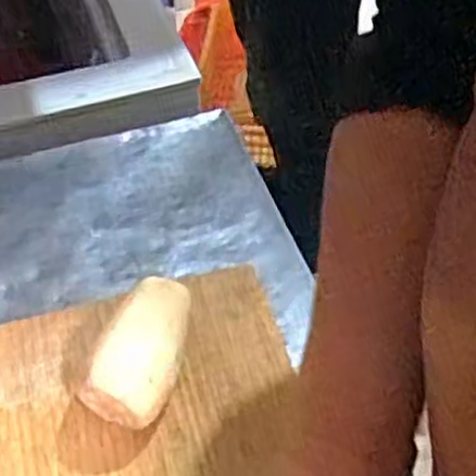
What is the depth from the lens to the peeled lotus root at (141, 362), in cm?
49.9
